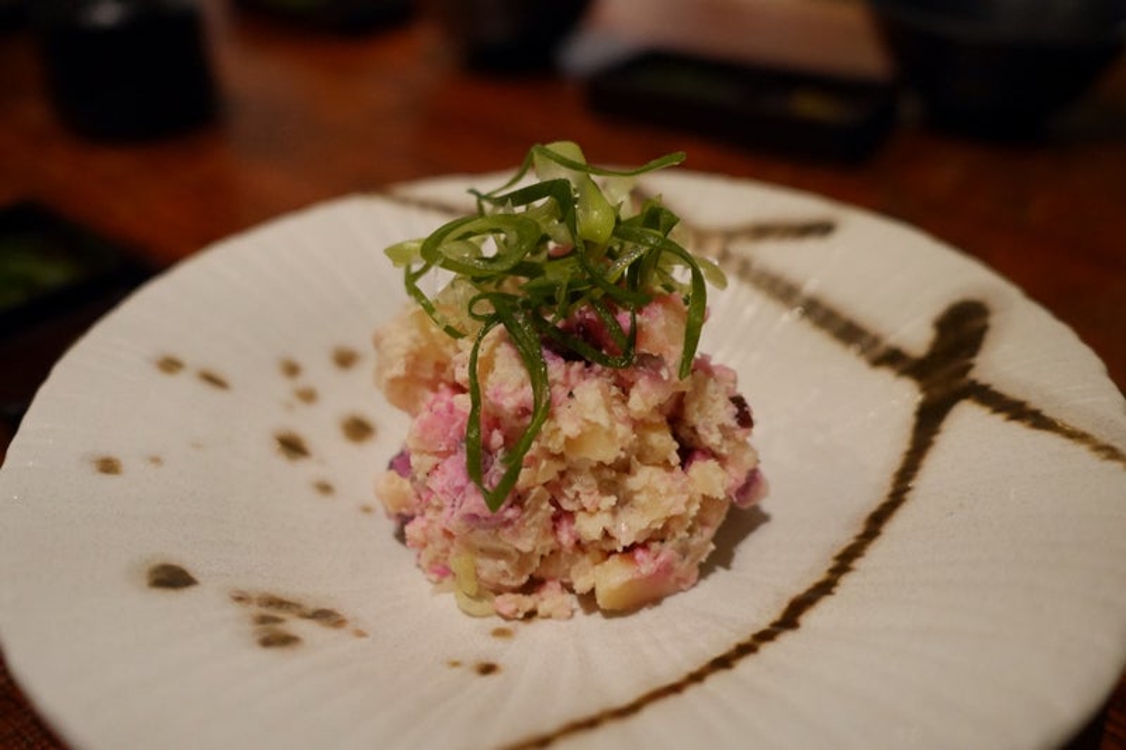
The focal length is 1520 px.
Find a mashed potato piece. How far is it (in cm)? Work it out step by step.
Position in the image: (574, 473)
Edges: (391, 462), (760, 479)
Apparent size = √((760 - 391)² + (479 - 462)²) = 369 px
Actual size ≈ 7.4 cm
Depth = focal length × actual size / apparent size = 1520 × 7.4 / 369 = 30.5 cm
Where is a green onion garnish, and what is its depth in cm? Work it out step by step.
Position in the image: (552, 279)
Edges: (470, 355), (681, 161)
Apparent size = √((681 - 470)² + (355 - 161)²) = 287 px
Actual size ≈ 5.8 cm
Depth = focal length × actual size / apparent size = 1520 × 5.8 / 287 = 30.7 cm
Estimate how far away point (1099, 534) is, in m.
0.267
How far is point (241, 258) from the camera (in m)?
0.368
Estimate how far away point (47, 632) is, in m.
0.257
